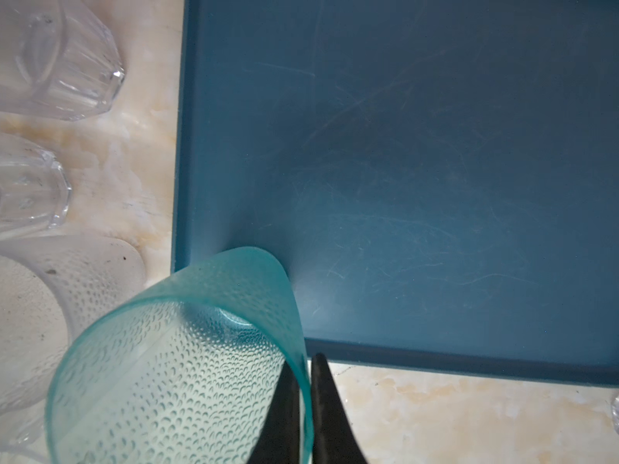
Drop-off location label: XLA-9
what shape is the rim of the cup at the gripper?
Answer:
The rim is round.
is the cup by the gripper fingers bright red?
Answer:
No, it's teal.
What's the distance from my viewpoint to the dark teal tray seen at (446,180) (centimeters)?
Answer:
About 18.8 cm.
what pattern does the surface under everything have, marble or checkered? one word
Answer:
Marble
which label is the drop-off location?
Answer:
The drop-off location label is XLA-9.
